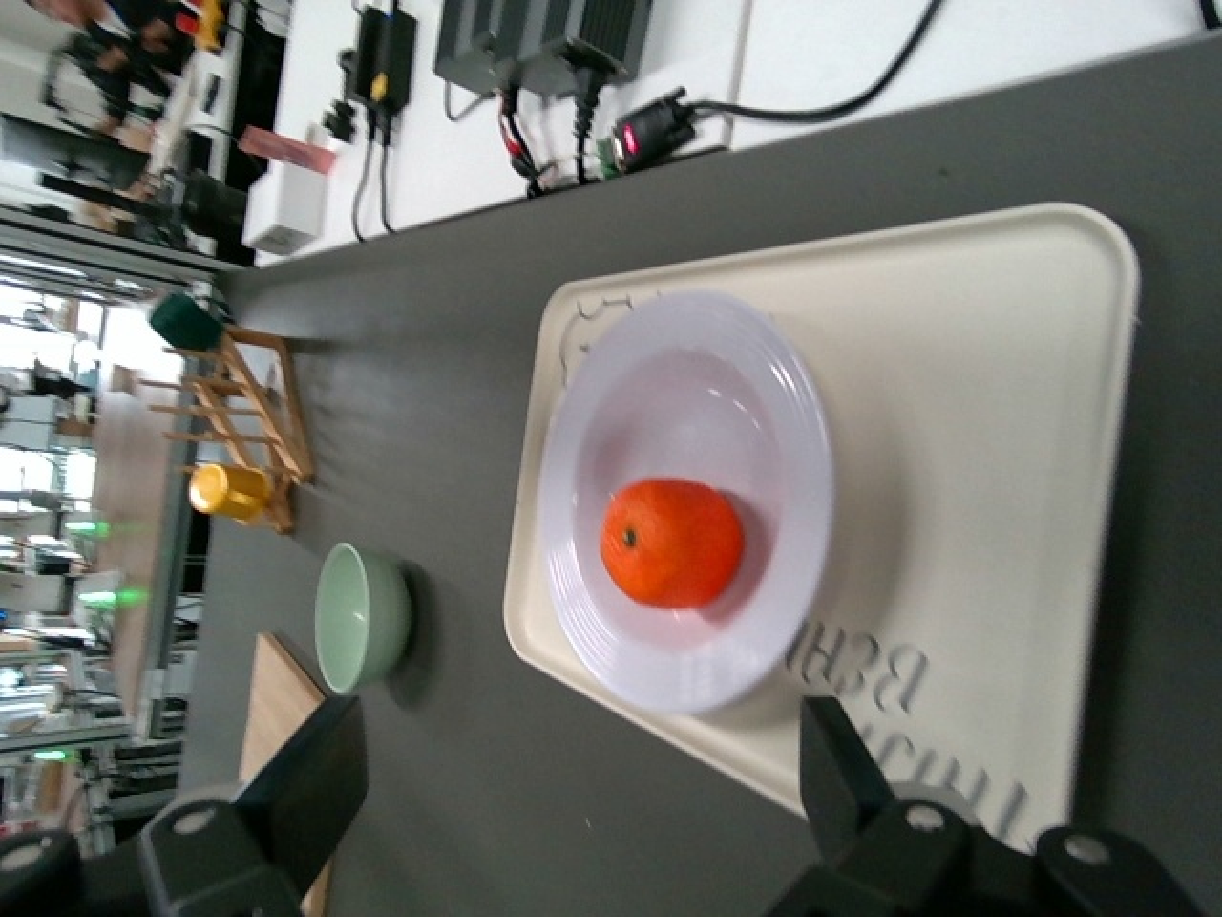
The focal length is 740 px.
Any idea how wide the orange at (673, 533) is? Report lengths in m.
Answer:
Looks like 0.073 m.
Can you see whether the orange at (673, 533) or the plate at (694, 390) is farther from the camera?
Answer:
The more distant is the plate.
